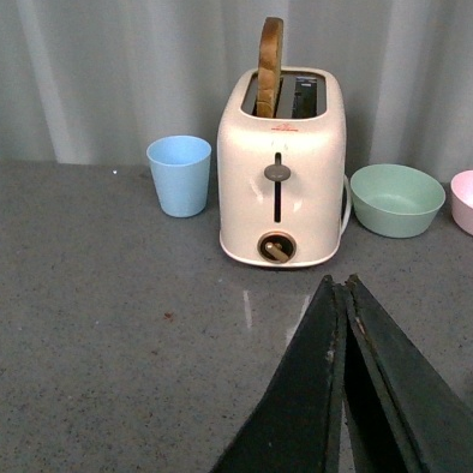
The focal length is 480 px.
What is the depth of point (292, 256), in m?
0.495
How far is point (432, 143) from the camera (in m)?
0.694
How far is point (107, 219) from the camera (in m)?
0.605
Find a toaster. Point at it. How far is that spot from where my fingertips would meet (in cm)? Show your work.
Where the fingertips would meet: at (332, 292), depth ≈ 10.2 cm
Toaster: at (283, 202), depth ≈ 46.2 cm
Ahead = object depth − fingertip depth = 46.2 − 10.2 = 36.0 cm
Right of the fingertips ≈ -1.5 cm
Down from the fingertips ≈ -1.1 cm
Distance = √(ahead² + right² + down²) = √(36.0² + (-1.5)² + (-1.1)²) = 36.0 cm
